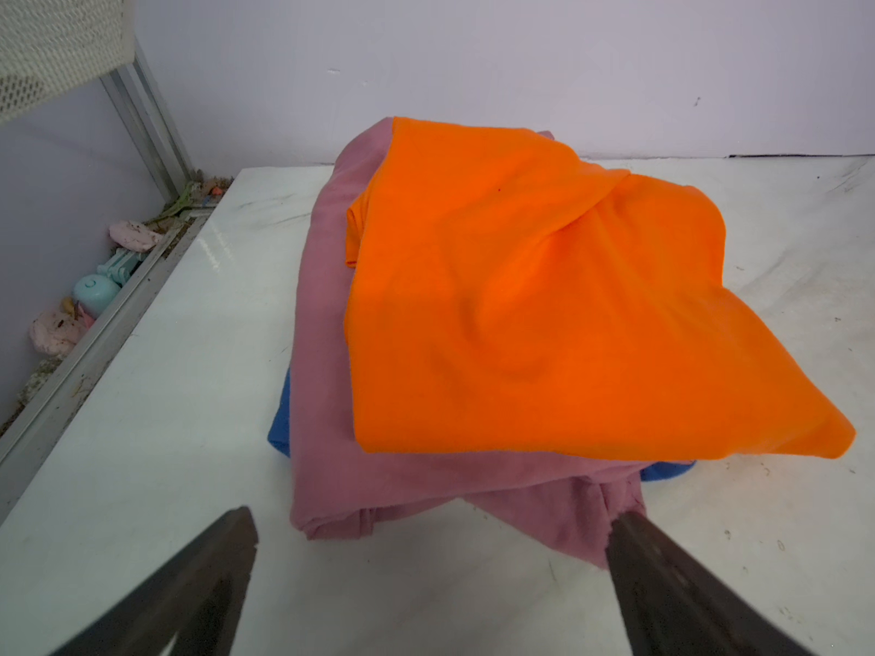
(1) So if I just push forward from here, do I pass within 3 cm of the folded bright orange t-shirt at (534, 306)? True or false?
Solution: False
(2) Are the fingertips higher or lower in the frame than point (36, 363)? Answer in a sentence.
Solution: In the frame, the fingertips appear lower than point (36, 363).
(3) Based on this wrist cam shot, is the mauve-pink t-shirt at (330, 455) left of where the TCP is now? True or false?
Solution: True
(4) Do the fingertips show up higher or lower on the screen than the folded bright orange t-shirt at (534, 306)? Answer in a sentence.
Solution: In the image, the fingertips appear lower than the folded bright orange t-shirt at (534, 306).
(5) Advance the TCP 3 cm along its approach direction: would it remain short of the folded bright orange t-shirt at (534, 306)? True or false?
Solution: True
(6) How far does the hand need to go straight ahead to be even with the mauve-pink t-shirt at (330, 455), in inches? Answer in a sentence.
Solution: The approach depth from the fingertips to the mauve-pink t-shirt at (330, 455) is about 1.7 in.
